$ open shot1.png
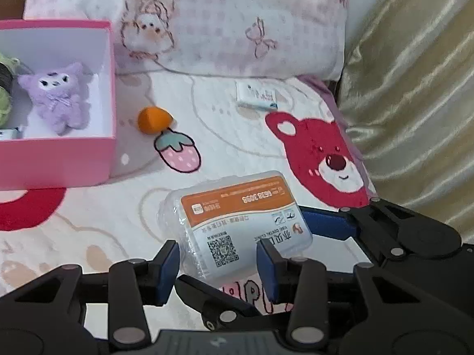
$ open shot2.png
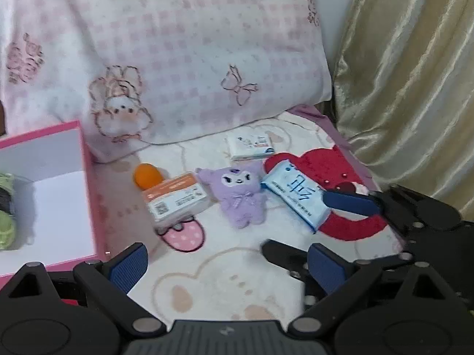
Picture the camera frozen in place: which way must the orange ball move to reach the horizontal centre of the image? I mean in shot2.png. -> right
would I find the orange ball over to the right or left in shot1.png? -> left
